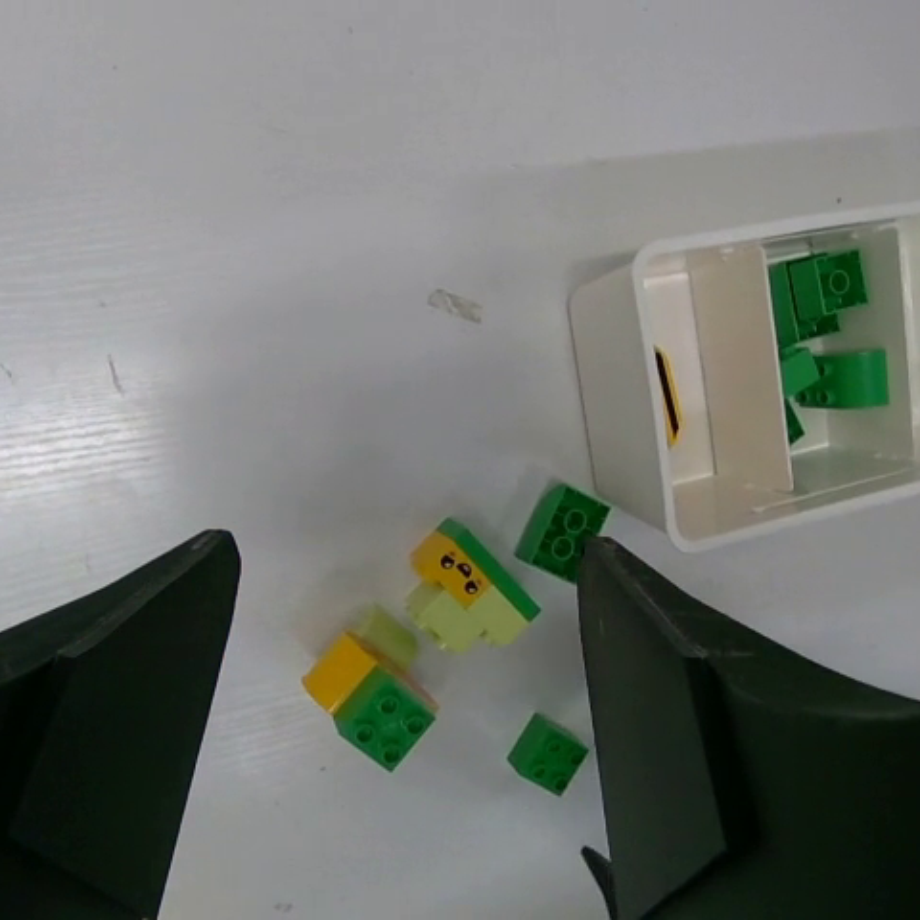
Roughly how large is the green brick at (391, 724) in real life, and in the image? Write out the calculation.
Actual size ~ 3.5 cm
Edges: (353, 694), (415, 743)
Size in pixels = sqrt((415 - 353)**2 + (743 - 694)**2) = 79 px
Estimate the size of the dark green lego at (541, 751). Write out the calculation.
Actual size ~ 3.6 cm
Edges: (520, 738), (576, 772)
Size in pixels = sqrt((576 - 520)**2 + (772 - 738)**2) = 66 px
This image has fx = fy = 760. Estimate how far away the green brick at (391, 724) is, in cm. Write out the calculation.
Depth = focal length * actual size / size in pixels = 760 * 3.5 / 79 = 33.7 cm
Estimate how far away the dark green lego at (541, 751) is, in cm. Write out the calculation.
Depth = focal length * actual size / size in pixels = 760 * 3.6 / 66 = 41.5 cm
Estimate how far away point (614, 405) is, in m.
0.382
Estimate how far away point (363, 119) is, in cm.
38.1
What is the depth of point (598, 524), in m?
0.417
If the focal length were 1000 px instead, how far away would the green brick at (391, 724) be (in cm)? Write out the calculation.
Depth = focal length * actual size / size in pixels = 1000 * 3.5 / 79 = 44.3 cm
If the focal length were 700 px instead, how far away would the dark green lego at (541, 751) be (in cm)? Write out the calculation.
Depth = focal length * actual size / size in pixels = 700 * 3.6 / 66 = 38.2 cm
